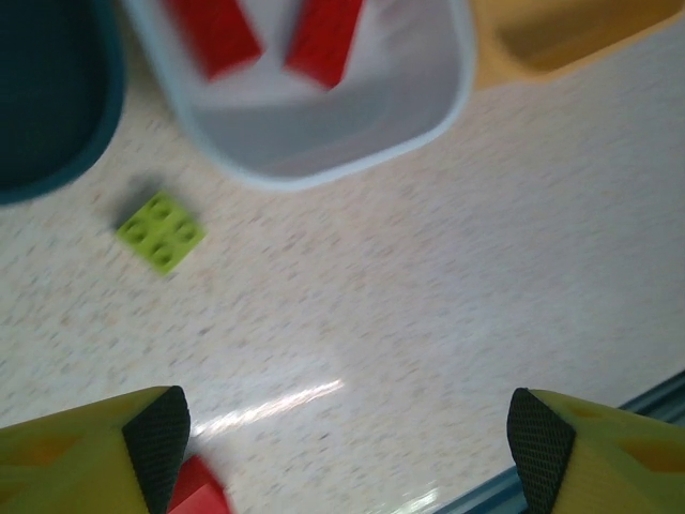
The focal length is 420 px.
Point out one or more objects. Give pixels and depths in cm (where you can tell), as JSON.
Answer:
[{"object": "green lego", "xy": [162, 229], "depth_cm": 20.8}, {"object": "red lego", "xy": [198, 496], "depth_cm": 21.4}, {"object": "white dish", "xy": [322, 161]}, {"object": "dark teal dish", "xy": [43, 96], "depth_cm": 19.3}]

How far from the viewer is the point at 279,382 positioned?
0.26m

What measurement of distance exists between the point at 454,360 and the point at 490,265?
81 millimetres

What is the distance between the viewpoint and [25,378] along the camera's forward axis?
0.665 feet

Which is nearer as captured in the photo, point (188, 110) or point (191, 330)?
point (188, 110)

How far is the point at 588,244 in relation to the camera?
15.26 inches

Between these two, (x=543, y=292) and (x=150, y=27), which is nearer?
(x=150, y=27)

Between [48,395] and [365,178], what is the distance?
21.6cm

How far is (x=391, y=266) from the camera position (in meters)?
0.29

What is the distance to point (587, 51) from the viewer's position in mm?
287

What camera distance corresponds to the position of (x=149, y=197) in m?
0.22

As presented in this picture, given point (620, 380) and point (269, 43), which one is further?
point (620, 380)

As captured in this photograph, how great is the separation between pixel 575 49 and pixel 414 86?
0.16 m

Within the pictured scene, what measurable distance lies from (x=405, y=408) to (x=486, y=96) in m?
0.24

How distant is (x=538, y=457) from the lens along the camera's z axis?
8.1cm

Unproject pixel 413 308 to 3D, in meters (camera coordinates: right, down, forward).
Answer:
(0.052, 0.038, 0.304)

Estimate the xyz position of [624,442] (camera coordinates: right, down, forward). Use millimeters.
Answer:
(46, 31, 68)

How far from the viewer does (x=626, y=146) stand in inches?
15.85
